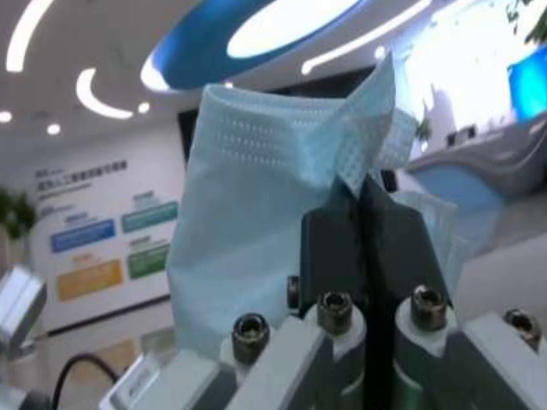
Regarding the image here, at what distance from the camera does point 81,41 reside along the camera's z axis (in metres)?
4.802

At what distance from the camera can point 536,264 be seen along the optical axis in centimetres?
219.7

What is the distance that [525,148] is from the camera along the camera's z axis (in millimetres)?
5733

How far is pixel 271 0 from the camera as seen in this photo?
5.029 metres

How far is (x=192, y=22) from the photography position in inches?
199.06

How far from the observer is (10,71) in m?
4.938

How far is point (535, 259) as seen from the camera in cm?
232.8

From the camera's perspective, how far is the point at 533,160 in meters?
5.692

